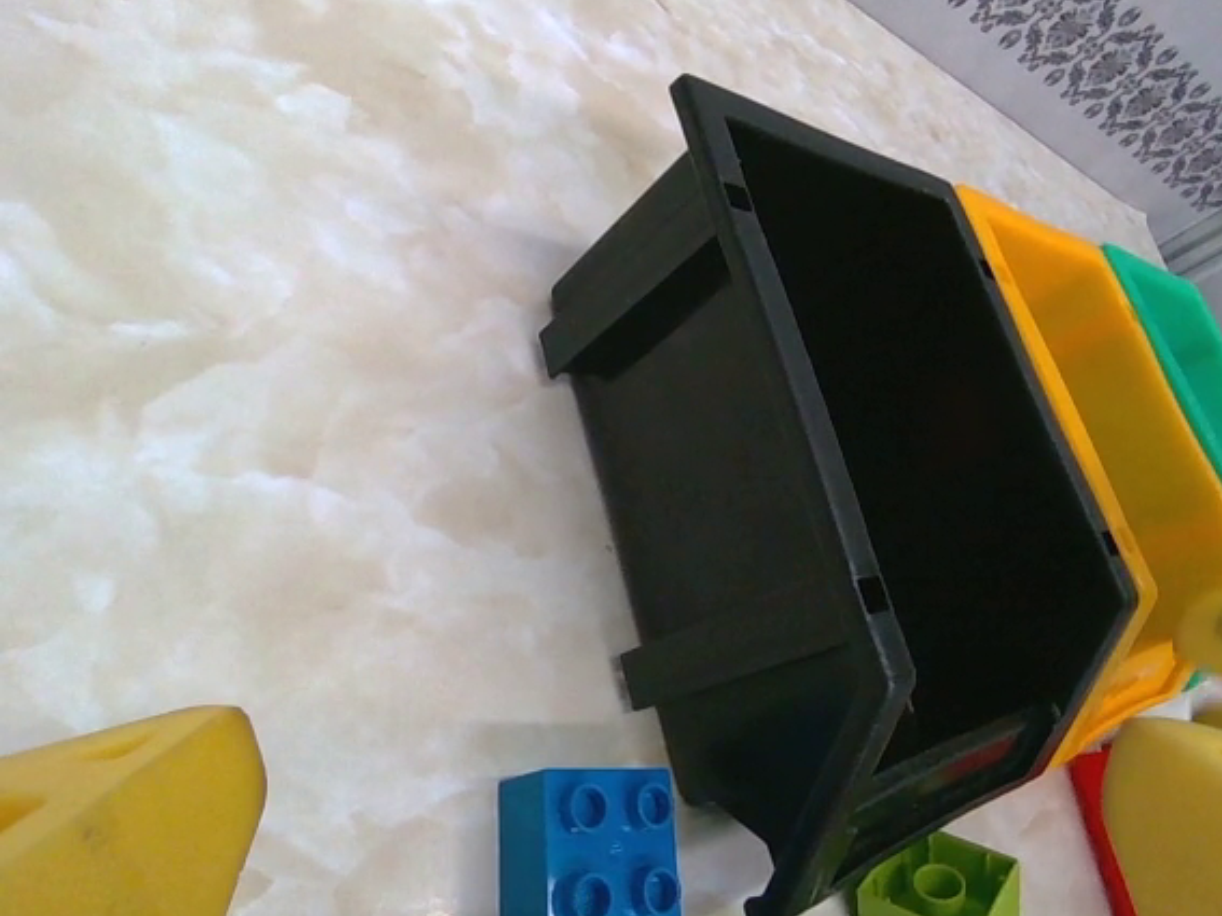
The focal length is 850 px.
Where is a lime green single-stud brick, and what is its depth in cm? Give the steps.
Pixel: (945, 897)
Edge pixels: (856, 894), (1018, 894)
Size in pixels = 1018 − 856 = 162 px
Real size ≈ 4.1 cm
Distance from the camera = focal length × real size ÷ size in pixels = 850 × 4.1 ÷ 162 = 21.5 cm
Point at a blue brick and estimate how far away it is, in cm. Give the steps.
Pixel: (587, 837)
Edge pixels: (501, 863), (675, 863)
Size in pixels = 675 − 501 = 174 px
Real size ≈ 3.5 cm
Distance from the camera = focal length × real size ÷ size in pixels = 850 × 3.5 ÷ 174 = 17.1 cm
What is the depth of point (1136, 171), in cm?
71.0
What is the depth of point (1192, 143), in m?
0.69
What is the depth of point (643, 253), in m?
0.20
